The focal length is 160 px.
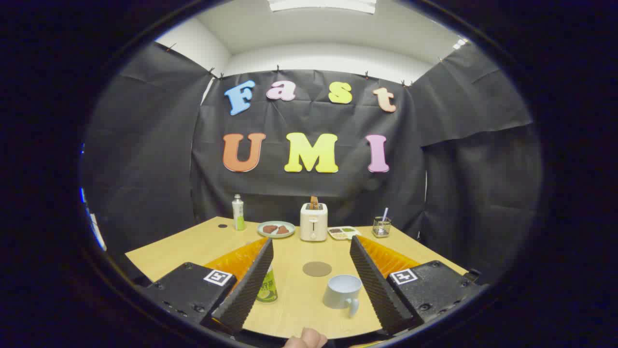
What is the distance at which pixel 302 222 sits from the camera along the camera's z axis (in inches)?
26.00

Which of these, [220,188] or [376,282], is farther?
[220,188]

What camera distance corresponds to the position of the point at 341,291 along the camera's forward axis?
0.220m

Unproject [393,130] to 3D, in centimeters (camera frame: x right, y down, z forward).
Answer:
(60.5, -40.6, 102.0)

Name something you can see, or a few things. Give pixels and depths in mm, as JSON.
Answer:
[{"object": "bottle", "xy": [267, 287], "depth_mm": 212}, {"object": "plate", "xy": [276, 229], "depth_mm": 765}, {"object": "cup", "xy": [343, 291], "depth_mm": 219}, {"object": "coaster", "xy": [316, 268], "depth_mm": 419}, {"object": "toaster", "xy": [314, 221], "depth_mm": 641}]

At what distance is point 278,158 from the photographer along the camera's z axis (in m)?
0.984

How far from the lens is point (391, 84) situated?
3.504ft

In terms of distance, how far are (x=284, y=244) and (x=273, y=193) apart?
1.393 ft

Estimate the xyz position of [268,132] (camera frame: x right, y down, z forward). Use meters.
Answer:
(-0.306, -0.351, 0.996)

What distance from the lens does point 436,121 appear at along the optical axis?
2.662 ft

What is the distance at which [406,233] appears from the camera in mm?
973

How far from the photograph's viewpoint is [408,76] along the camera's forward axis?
1.062 metres

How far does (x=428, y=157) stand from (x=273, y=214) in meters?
1.238

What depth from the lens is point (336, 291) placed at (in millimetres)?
221

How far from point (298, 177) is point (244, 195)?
37.8cm

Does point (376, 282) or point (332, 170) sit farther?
point (332, 170)

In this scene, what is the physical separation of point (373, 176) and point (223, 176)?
101.6 centimetres
